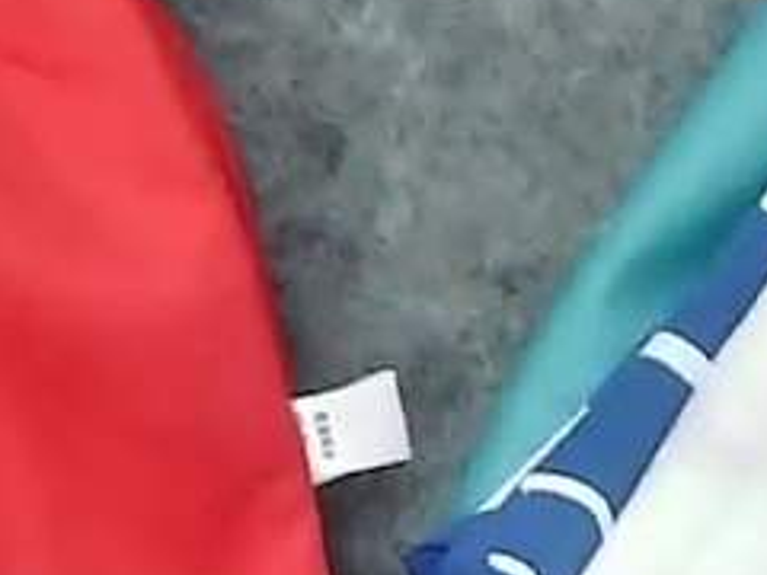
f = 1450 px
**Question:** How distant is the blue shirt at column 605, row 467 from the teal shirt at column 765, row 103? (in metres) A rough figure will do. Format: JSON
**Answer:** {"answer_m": 0.06}

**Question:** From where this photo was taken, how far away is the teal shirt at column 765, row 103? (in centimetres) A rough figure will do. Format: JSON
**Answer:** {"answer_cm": 20}

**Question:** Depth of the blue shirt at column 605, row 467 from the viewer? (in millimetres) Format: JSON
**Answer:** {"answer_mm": 203}

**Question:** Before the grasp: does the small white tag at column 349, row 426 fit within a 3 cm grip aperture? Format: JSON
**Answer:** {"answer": true}

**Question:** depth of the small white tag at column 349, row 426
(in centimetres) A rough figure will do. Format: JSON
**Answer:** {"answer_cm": 22}

